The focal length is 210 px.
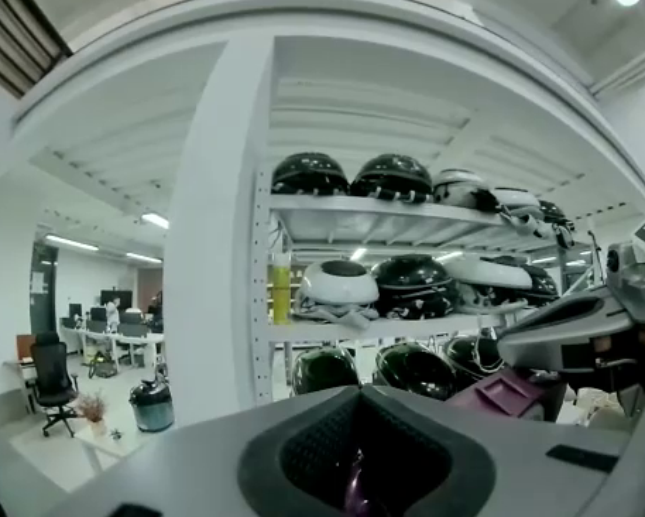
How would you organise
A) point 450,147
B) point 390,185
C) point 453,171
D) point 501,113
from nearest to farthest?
point 390,185, point 453,171, point 501,113, point 450,147

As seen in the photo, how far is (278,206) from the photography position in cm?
69.1

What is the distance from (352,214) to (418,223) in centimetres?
35.2

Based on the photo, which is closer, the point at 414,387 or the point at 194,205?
the point at 194,205

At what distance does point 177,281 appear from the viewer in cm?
54.1

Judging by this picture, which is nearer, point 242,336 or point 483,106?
point 242,336

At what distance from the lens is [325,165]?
0.725m

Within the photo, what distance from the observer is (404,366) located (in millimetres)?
804

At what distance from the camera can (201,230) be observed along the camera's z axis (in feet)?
1.852

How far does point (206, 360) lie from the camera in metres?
0.510

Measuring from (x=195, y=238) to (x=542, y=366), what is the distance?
27.59 inches

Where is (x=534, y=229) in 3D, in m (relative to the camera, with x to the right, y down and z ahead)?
(0.876, -0.149, 0.642)

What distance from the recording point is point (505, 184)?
203.5 centimetres

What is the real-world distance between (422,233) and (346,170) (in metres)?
1.448

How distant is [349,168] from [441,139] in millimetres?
957

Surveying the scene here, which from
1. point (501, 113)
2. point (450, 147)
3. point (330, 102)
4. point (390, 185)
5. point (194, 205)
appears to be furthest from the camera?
point (450, 147)

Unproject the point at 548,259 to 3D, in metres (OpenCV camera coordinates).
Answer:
(5.089, -0.132, 3.290)

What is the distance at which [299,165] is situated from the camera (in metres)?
0.689

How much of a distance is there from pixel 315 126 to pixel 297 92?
351 mm

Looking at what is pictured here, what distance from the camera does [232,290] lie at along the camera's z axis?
55.1cm

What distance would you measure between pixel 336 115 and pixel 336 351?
1642mm

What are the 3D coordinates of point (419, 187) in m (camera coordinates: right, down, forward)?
(0.329, -0.255, 0.680)

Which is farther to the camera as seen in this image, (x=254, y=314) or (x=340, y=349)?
(x=340, y=349)
